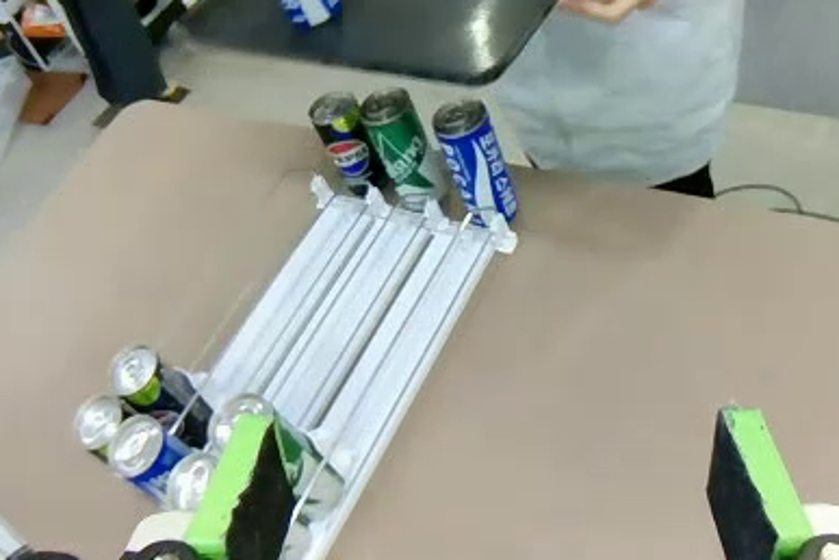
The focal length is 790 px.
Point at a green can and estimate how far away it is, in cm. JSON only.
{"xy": [393, 122], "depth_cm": 73.2}
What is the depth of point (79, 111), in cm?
283.9
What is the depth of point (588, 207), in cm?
76.3
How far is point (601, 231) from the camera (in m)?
0.741
